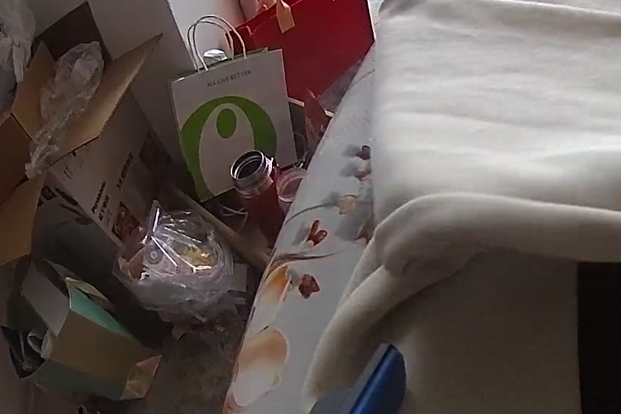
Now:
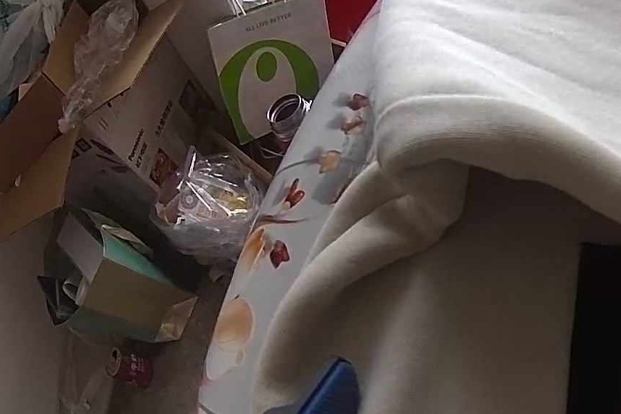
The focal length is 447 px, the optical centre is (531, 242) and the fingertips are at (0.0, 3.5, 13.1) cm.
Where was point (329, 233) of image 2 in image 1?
[365, 266]
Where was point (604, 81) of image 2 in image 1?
[555, 118]
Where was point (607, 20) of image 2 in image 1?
[560, 71]
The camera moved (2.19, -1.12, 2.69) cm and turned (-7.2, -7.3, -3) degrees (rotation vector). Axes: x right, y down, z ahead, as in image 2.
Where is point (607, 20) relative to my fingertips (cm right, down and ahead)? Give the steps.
Match in image 1: (560, 71)
Lens distortion: too large to triangulate
Depth ≈ 15.5 cm
Right of the camera ≈ 2.9 cm
Down from the camera ≈ -8.5 cm
Offset = (right, down, depth) − fingertips = (2.9, -8.5, 15.5) − (0.0, 3.5, 13.1) = (2.9, -12.0, 2.4) cm
Is that point where the fingertips would close? no
